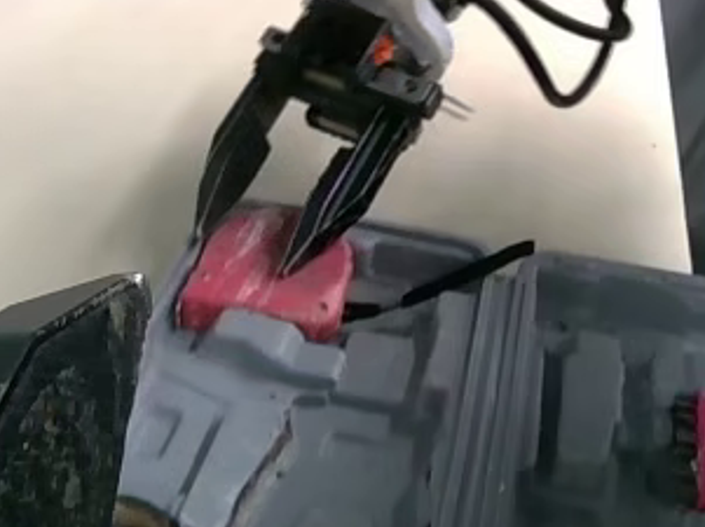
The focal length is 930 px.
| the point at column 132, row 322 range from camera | 10.1 centimetres. |
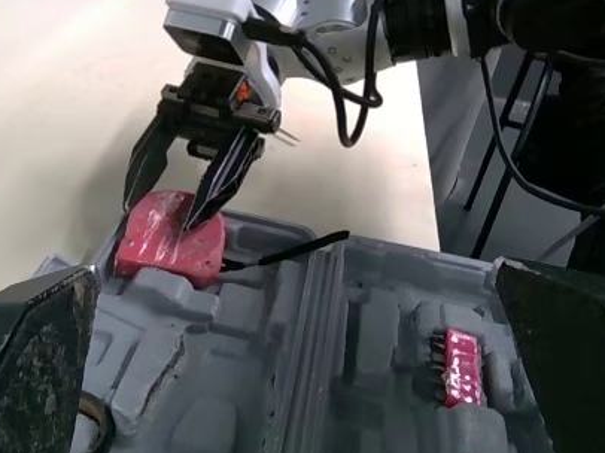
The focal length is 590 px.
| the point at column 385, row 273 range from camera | 34.9 centimetres. |
